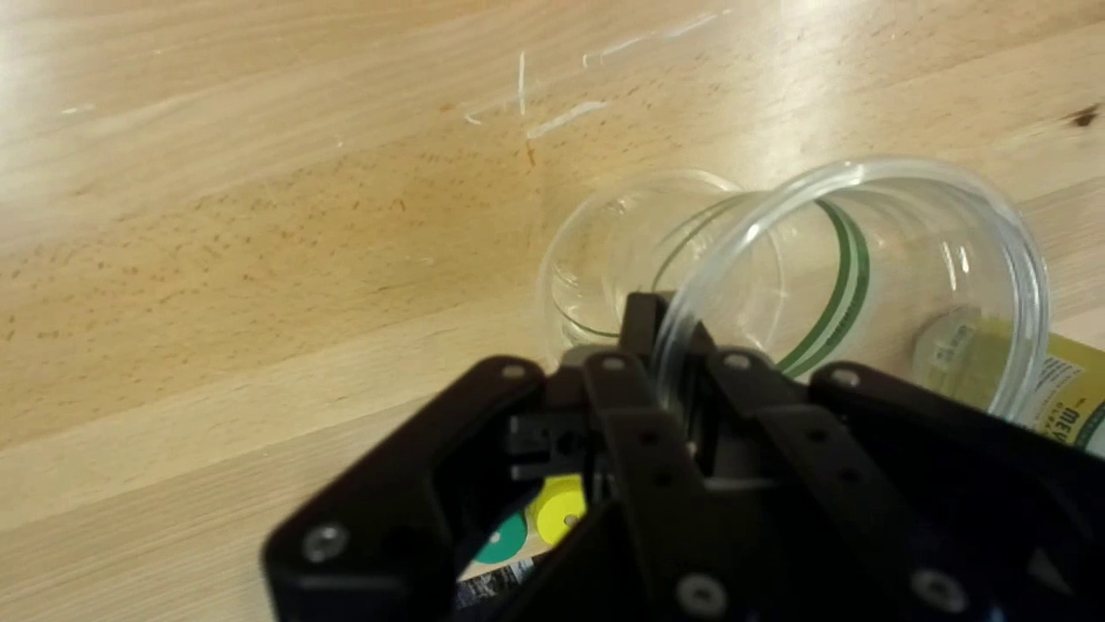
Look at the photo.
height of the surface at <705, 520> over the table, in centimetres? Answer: 24.9 centimetres
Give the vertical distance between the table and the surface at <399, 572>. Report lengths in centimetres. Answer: 24.6 centimetres
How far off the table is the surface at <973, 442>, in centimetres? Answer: 23.5 centimetres
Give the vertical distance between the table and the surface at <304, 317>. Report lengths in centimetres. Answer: 0.0 centimetres
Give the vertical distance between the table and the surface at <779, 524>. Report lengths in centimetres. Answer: 24.5 centimetres
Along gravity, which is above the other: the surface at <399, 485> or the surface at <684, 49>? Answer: the surface at <399, 485>
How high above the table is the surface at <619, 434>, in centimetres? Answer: 22.7 centimetres
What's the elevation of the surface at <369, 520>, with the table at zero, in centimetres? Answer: 23.6 centimetres
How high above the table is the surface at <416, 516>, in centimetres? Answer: 23.7 centimetres
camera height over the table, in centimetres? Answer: 31.4 centimetres
